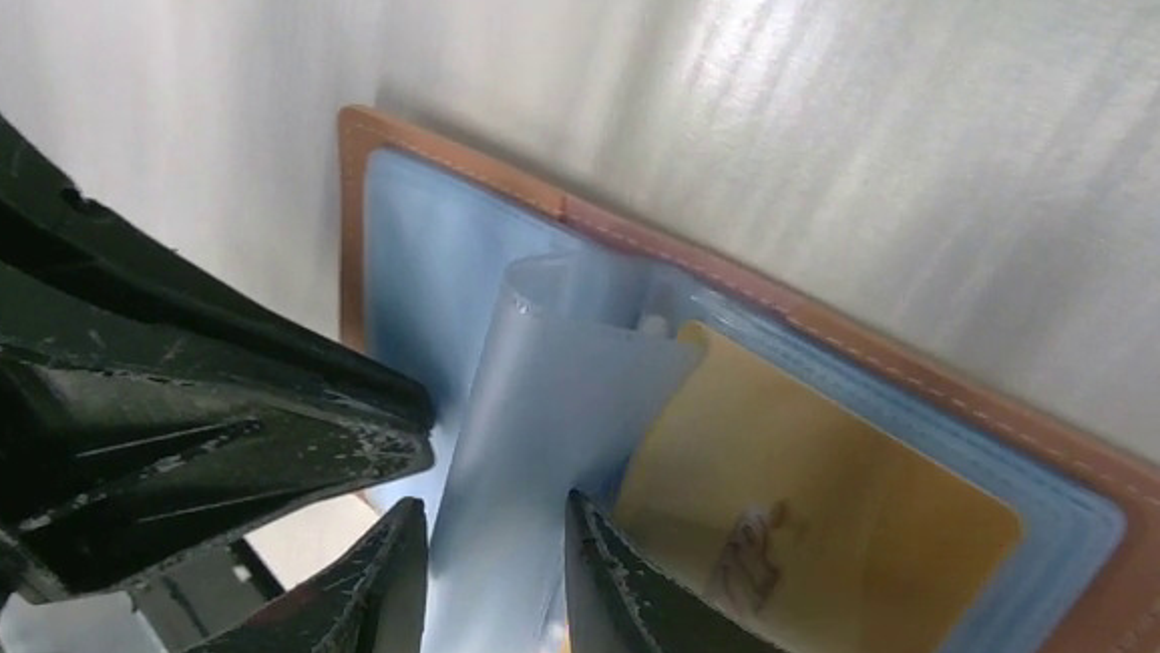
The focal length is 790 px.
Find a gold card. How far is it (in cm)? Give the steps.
Pixel: (831, 539)
Endpoints: (649, 430), (958, 615)
Size in pixels = √((958 - 649)² + (615 - 430)²) = 360 px
True size ≈ 5.2 cm
Distance from the camera = focal length × true size / size in pixels = 790 × 5.2 / 360 = 11.4 cm
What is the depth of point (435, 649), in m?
0.162
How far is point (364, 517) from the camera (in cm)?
22.5
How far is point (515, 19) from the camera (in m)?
0.138
